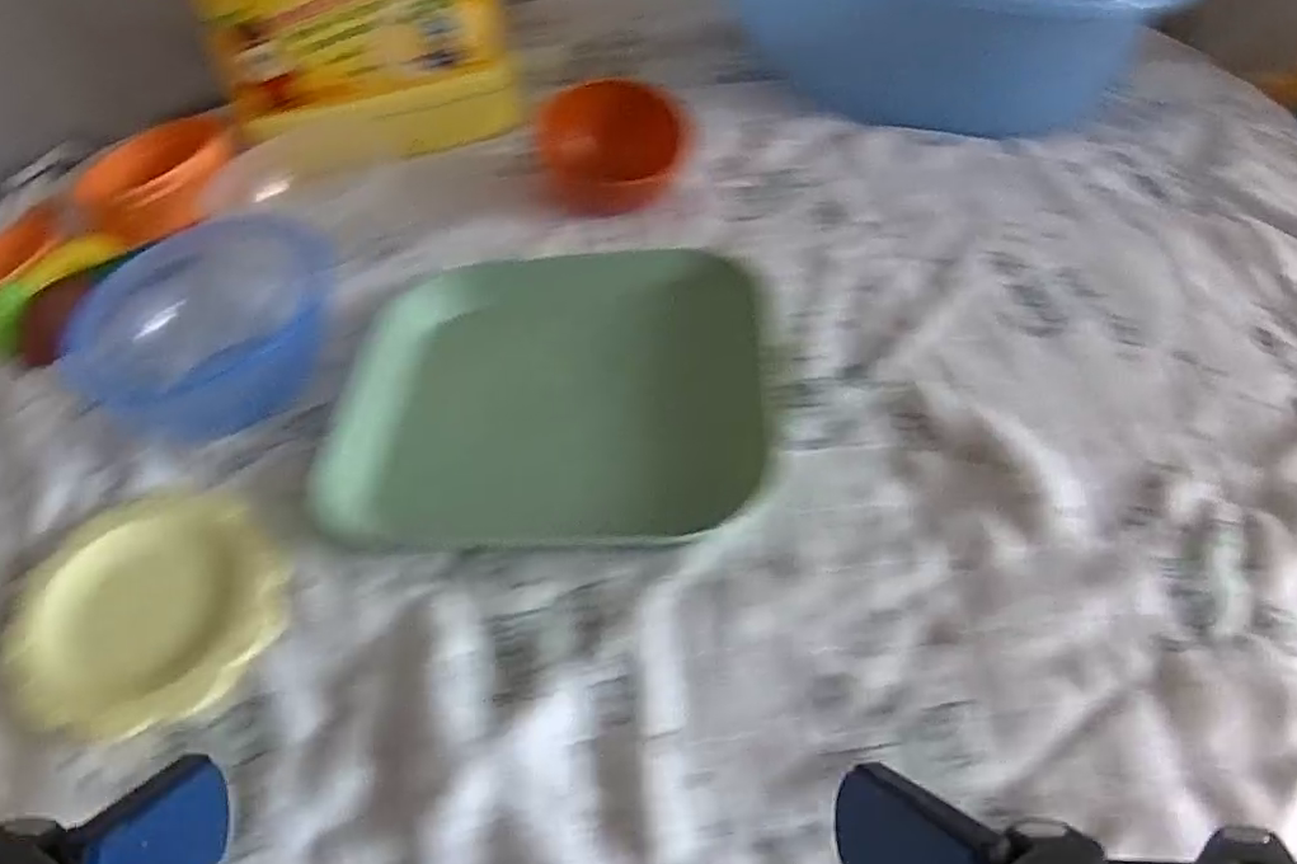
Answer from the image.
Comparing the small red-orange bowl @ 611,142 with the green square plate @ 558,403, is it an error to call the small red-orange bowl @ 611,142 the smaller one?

No

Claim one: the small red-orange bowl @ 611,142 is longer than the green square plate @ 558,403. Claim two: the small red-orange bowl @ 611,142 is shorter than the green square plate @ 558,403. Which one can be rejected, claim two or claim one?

Claim one

